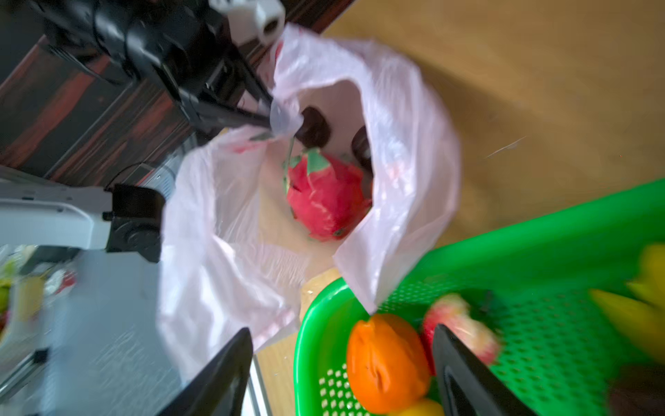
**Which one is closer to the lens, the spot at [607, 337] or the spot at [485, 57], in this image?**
The spot at [607, 337].

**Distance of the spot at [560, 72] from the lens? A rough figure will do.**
The camera is 281 mm from the spot at [560, 72].

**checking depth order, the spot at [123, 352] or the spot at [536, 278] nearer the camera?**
The spot at [536, 278] is closest.

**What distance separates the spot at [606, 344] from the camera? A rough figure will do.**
It's 189 mm away.

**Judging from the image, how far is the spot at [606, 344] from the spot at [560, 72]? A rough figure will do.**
Best guess: 277 mm.

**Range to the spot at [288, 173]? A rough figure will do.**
The spot at [288, 173] sits about 295 mm away.

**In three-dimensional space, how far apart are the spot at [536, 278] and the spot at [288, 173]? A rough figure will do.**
They're about 271 mm apart.

